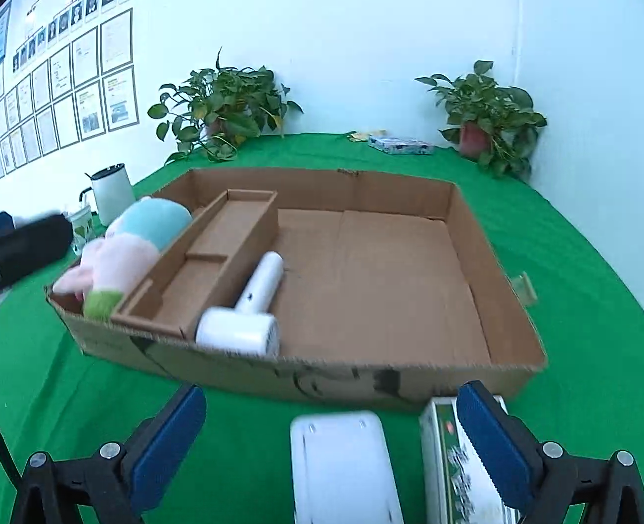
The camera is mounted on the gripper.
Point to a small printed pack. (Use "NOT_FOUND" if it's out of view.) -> (401, 145)
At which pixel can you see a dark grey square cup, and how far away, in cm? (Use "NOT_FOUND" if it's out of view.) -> NOT_FOUND
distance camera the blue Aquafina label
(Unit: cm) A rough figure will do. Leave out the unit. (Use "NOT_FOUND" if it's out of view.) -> NOT_FOUND
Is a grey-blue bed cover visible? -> No
